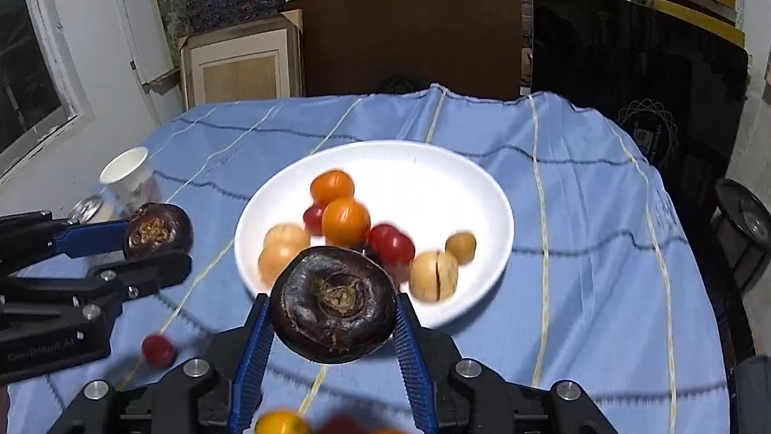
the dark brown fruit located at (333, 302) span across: 4.2 centimetres
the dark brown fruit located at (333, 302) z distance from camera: 11.0 centimetres
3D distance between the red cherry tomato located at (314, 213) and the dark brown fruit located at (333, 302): 22.4 centimetres
